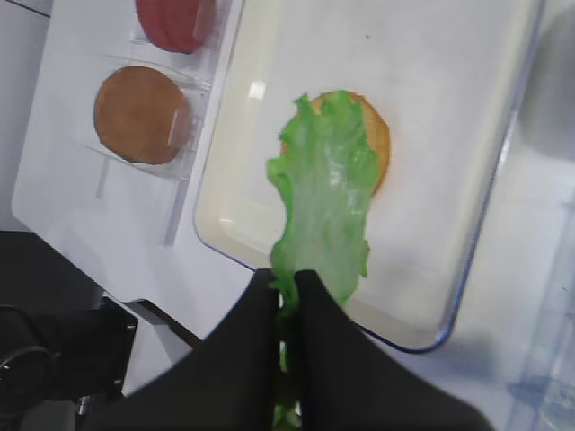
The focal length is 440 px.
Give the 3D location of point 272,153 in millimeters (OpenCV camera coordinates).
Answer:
(-15, -43, 389)

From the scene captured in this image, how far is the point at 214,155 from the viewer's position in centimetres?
41.0

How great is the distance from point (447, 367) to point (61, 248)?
0.561 m

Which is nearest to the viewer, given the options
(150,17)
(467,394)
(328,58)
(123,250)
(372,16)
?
(467,394)

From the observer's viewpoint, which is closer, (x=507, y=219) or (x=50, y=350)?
(x=507, y=219)

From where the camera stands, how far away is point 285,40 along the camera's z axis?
392mm

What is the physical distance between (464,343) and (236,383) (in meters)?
0.250

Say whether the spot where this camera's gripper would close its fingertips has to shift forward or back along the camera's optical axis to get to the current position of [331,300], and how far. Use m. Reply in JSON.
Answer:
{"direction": "back", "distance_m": 0.025}

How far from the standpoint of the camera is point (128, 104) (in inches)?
16.17

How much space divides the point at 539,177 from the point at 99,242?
0.507m

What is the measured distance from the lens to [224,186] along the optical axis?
16.55 inches

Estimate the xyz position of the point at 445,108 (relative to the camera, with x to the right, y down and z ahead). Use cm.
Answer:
(10.4, -6.3, 29.6)

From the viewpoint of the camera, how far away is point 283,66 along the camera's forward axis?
390mm

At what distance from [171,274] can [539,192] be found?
0.355m

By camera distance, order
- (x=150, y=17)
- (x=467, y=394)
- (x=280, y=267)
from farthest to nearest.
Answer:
(x=150, y=17), (x=467, y=394), (x=280, y=267)

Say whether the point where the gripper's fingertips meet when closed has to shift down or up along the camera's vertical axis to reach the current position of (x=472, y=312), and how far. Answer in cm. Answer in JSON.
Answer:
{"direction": "down", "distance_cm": 4.4}

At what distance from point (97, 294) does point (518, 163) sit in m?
0.550

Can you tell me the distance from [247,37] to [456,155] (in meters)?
0.221

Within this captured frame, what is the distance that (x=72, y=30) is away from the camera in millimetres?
683

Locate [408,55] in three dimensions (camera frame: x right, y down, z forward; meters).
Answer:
(0.085, -0.105, 0.316)

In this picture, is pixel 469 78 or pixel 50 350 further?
pixel 50 350

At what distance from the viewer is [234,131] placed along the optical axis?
1.360ft

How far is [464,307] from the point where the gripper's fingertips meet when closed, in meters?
0.196

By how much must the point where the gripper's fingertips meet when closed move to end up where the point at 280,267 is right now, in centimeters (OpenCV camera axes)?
(-0.2, -0.8, -1.1)

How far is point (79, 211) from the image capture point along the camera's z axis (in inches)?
24.18

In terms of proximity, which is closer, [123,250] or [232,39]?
[232,39]

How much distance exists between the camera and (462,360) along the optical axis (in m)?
0.277
